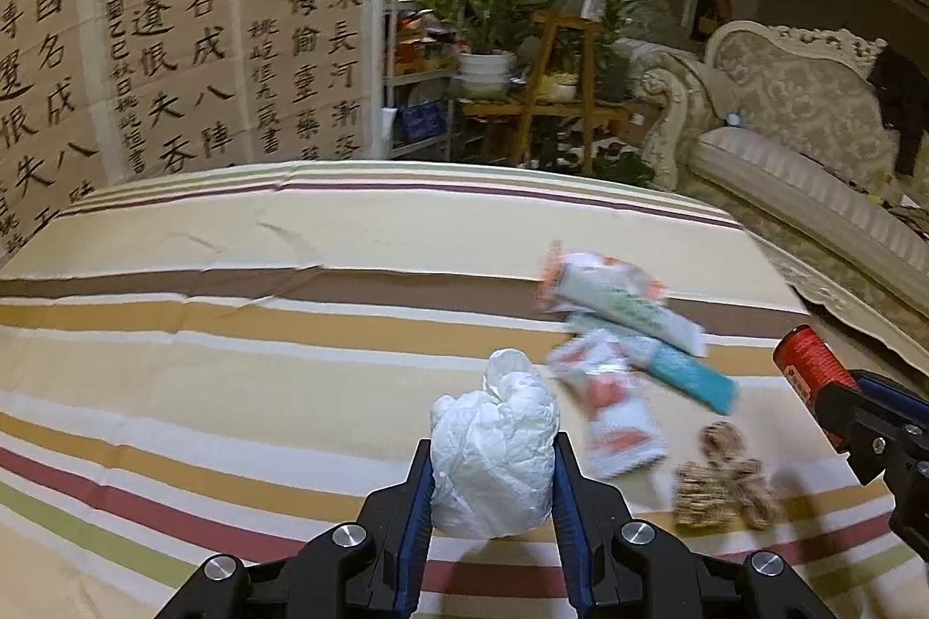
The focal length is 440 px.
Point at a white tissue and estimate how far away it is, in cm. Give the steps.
Position in the image: (492, 439)
Opposite edges: (431, 443), (552, 443)
Size in pixels = 552 - 431 = 121 px
Real size ≈ 3.0 cm
Depth = focal length * real size / size in pixels = 440 * 3.0 / 121 = 10.9 cm
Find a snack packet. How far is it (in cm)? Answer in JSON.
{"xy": [591, 365], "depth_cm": 19.0}
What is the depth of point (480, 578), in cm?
13.2
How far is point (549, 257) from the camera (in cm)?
27.3
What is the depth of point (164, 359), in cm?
18.1
